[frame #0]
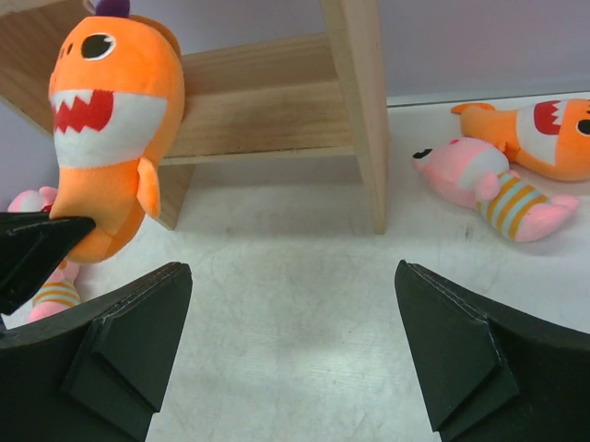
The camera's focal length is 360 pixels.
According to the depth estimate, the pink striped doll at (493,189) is 447 mm from the camera.
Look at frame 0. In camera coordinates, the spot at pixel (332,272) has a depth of 550 mm.
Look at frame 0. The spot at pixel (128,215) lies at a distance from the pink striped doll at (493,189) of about 413 mm.
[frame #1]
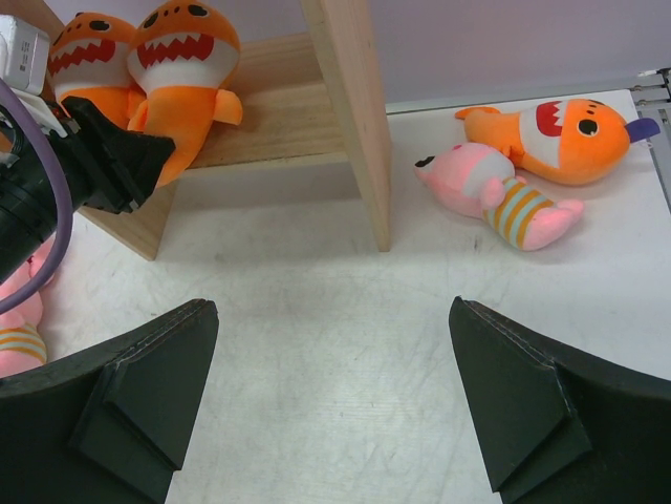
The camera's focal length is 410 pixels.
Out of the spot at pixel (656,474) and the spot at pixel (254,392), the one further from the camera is the spot at pixel (254,392).
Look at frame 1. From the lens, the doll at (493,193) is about 484 mm away.
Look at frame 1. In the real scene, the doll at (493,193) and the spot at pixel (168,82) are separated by 375 mm, point to point.
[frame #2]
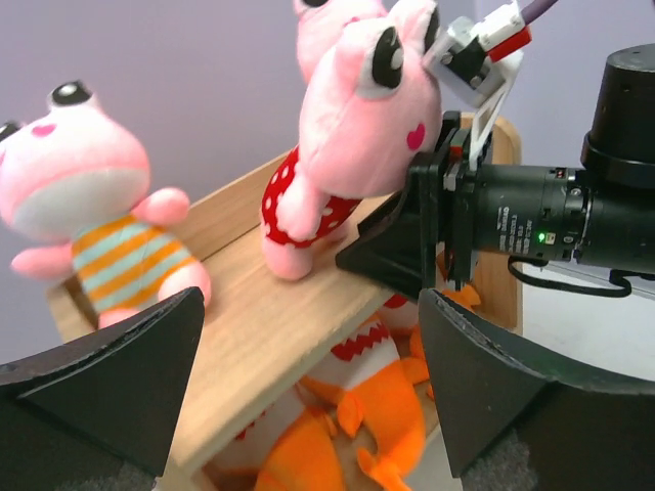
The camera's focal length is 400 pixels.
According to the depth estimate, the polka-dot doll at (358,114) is 211 mm from the camera.
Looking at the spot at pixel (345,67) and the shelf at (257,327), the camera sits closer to the spot at pixel (345,67).
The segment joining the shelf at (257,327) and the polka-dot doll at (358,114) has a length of 171 mm.
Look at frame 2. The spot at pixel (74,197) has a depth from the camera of 279 mm.
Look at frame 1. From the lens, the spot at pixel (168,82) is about 408 mm away.
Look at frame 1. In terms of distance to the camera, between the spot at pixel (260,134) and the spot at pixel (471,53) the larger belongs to the spot at pixel (471,53).
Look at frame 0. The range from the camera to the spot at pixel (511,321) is 83 mm.
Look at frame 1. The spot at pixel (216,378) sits 555 mm from the camera.
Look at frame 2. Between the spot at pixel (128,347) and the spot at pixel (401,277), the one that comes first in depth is the spot at pixel (128,347).
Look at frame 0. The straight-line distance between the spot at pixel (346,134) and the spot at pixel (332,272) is 234 mm.
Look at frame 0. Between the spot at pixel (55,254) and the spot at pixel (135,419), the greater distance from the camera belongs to the spot at pixel (55,254).
